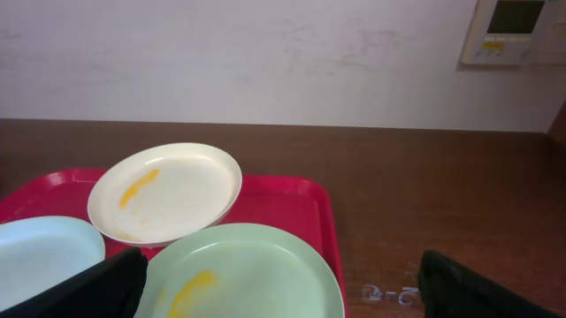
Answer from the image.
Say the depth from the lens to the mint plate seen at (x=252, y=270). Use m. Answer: 0.287 metres.
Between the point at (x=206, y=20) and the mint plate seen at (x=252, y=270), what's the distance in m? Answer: 0.456 metres.
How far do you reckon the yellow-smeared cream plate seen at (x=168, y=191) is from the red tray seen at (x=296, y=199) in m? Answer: 0.176 metres.
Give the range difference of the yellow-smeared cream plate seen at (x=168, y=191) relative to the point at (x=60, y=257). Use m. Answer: 0.091 metres.
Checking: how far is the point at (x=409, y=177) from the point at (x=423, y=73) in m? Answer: 0.244 metres.
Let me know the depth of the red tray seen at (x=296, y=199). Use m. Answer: 0.398 metres.
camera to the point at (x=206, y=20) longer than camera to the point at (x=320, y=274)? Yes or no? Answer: Yes.
